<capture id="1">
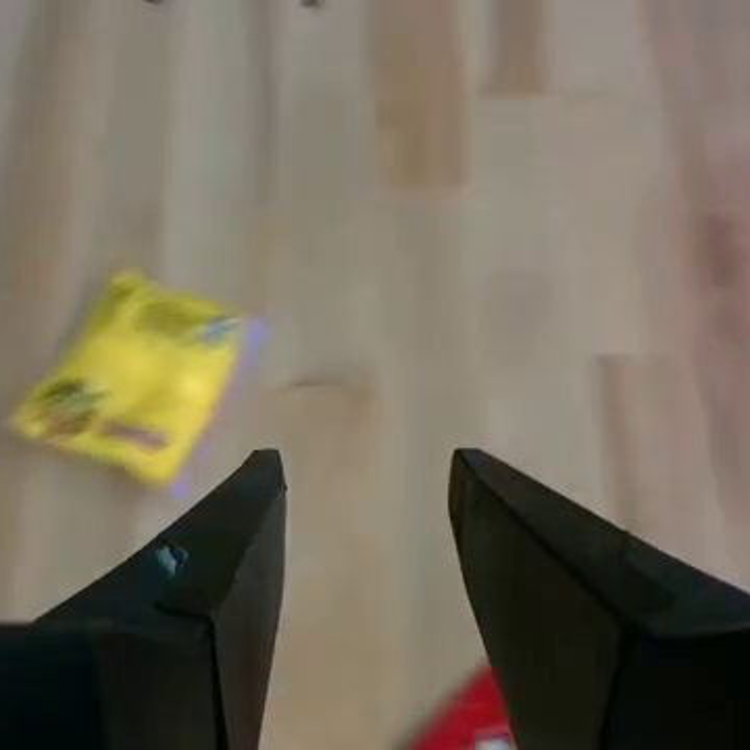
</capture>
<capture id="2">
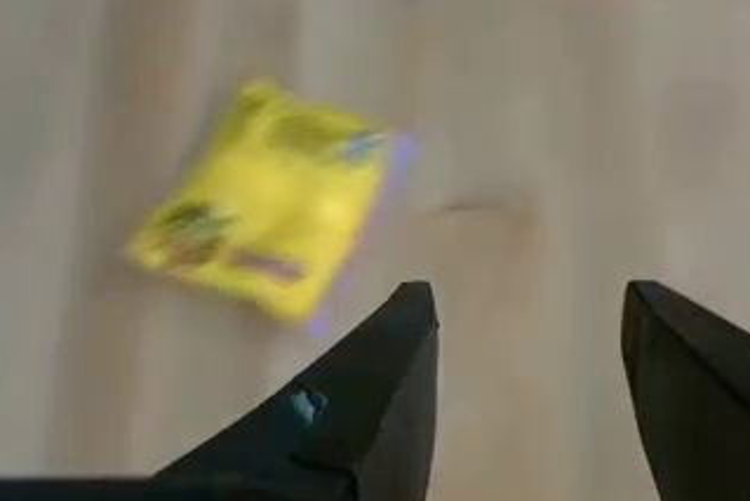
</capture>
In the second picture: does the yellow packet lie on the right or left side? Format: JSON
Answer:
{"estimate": "left"}
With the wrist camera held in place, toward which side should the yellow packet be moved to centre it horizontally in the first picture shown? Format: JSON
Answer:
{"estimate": "right"}
